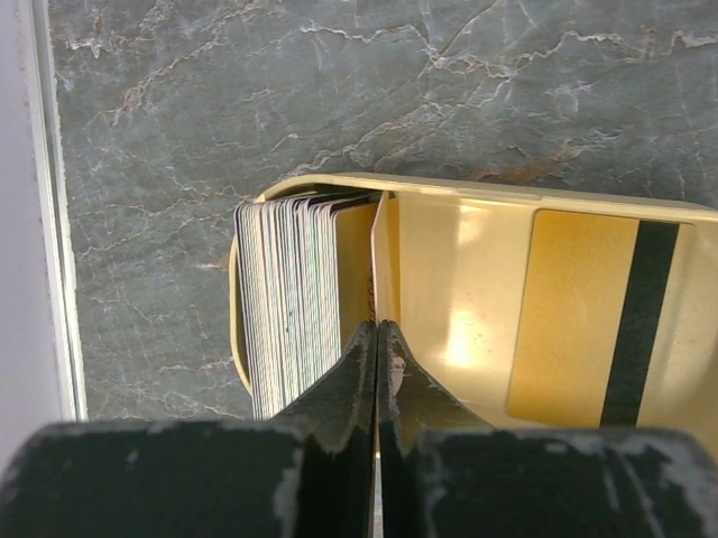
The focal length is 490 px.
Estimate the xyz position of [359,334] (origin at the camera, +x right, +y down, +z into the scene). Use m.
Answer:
(0.000, 0.017, 0.128)

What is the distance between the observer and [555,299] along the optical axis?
0.588 ft

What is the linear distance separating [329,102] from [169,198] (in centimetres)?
9.6

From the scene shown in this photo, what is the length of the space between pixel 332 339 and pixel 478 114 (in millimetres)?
100

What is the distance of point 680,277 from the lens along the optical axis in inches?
6.38

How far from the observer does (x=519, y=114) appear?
0.175 metres

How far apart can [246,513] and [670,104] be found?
183 mm

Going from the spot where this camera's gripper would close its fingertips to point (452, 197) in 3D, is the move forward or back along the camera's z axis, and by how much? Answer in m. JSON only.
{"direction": "forward", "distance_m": 0.036}

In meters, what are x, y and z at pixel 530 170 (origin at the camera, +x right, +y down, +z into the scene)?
(0.064, -0.037, 0.178)

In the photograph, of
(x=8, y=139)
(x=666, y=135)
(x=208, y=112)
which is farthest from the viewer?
(x=8, y=139)

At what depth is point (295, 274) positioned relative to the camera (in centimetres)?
15.2

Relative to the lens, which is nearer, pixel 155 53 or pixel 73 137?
pixel 155 53

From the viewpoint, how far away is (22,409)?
1.104 ft

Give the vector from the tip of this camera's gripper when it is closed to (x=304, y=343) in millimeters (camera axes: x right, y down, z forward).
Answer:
(-23, 5, 7)

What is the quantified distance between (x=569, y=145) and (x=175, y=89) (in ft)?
0.567

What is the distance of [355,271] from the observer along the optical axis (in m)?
0.157

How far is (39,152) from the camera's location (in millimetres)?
286

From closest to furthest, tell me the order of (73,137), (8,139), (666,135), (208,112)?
(666,135) → (208,112) → (73,137) → (8,139)

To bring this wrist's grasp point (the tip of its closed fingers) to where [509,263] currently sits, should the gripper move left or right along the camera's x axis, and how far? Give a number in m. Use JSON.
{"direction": "right", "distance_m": 0.052}

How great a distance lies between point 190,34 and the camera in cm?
21.7

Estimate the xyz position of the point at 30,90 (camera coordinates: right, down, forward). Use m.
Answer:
(-0.179, -0.098, 0.273)

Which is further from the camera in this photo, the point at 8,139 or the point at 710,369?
the point at 8,139

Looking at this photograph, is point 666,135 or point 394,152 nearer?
point 666,135

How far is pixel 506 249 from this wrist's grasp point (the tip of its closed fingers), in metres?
0.066

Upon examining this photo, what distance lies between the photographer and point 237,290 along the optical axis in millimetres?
166

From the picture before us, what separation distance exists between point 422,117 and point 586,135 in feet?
0.199

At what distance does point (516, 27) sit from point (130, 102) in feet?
0.585
